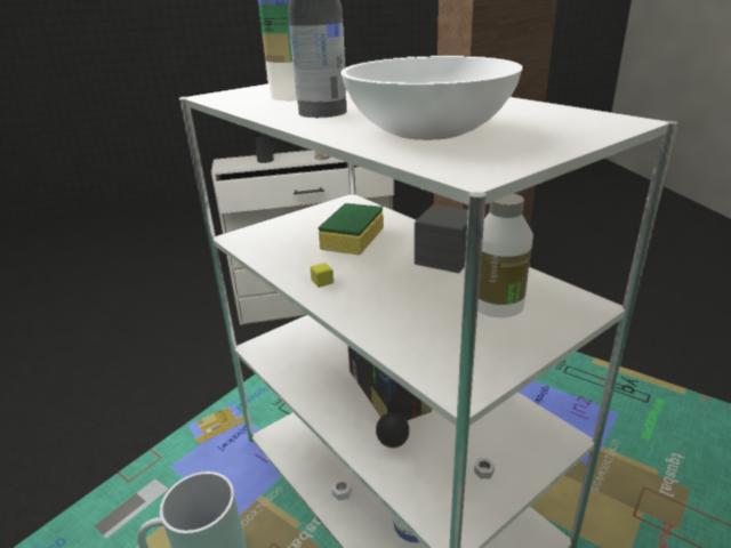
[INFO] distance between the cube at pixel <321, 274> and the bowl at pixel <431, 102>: 259 mm.
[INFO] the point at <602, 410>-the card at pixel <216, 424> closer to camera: The point at <602, 410>.
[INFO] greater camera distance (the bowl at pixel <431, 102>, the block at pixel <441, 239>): The block.
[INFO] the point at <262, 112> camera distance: 544 mm.
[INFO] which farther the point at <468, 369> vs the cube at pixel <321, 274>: The cube at pixel <321, 274>.
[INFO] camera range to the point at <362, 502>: 773 mm.
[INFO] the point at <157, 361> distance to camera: 2129 mm.
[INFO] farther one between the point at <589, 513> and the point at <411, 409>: The point at <589, 513>.
